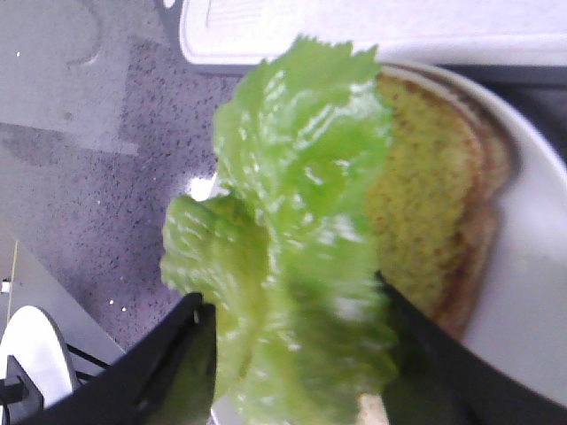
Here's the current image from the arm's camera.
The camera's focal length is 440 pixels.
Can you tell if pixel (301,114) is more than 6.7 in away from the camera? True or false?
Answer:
False.
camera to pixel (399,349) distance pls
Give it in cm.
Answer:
The depth is 9.1 cm.
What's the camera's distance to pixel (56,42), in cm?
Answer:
Its depth is about 47.5 cm.
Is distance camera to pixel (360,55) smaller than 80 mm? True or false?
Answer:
False.
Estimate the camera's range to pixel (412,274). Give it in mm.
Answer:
The camera is 137 mm from pixel (412,274).
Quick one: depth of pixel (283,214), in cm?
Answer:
Roughly 11.0 cm.
